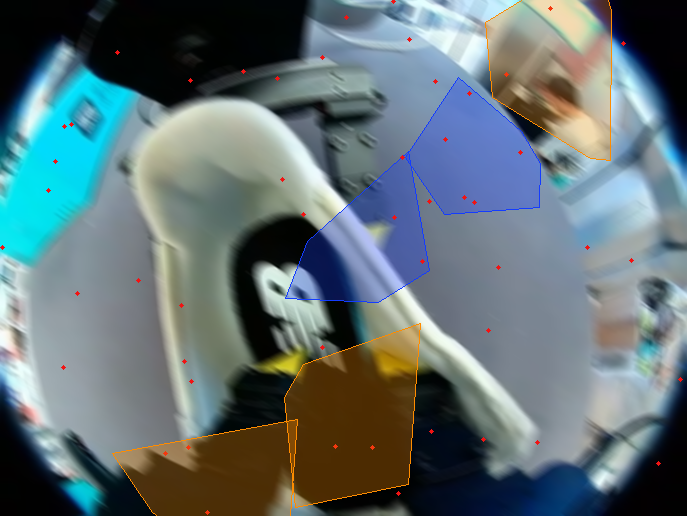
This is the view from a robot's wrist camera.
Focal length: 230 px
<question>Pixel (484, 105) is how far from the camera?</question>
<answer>Roughly 24.7 cm</answer>
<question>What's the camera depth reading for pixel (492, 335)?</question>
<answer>Roughly 15.3 cm</answer>
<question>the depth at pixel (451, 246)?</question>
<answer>Roughly 16.8 cm</answer>
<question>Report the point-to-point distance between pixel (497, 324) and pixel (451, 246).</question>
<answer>Roughly 8.1 cm</answer>
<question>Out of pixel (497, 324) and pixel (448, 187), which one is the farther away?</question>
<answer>Pixel (448, 187)</answer>
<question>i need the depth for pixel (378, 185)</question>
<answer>Roughly 9.8 cm</answer>
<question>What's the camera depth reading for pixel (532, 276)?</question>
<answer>Roughly 17.4 cm</answer>
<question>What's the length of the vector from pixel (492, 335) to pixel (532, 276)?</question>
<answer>Roughly 8.9 cm</answer>
